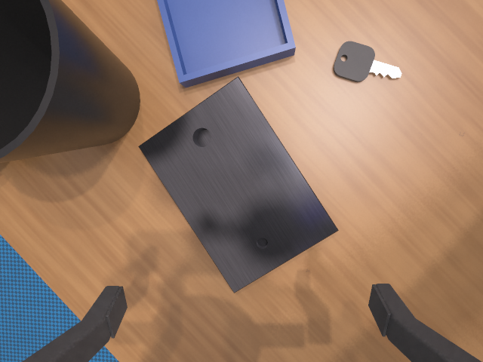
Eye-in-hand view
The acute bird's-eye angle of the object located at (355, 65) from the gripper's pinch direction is 19 deg.
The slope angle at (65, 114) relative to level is 82 deg.
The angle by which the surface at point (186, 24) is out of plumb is 90 deg.
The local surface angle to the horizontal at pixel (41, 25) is 82 deg.
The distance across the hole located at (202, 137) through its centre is 1.2 cm.
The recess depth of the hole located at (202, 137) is 1.1 cm.
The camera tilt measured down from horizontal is 83 deg.
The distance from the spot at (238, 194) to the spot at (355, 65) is 10.6 cm.
